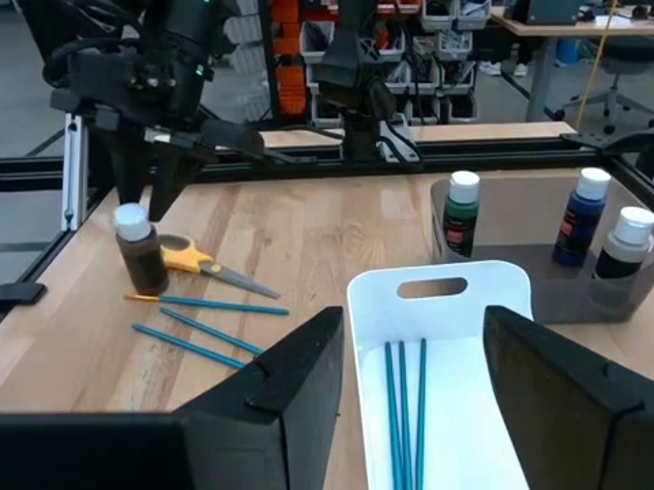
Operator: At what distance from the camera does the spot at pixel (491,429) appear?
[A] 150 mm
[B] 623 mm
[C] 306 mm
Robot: C
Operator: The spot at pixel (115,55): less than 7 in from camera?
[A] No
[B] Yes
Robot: A
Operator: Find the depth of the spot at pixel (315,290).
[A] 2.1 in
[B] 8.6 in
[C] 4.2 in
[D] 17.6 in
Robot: D
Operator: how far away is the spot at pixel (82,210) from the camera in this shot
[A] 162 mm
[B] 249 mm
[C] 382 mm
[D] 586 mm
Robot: D
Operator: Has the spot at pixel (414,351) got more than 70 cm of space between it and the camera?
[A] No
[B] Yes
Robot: A
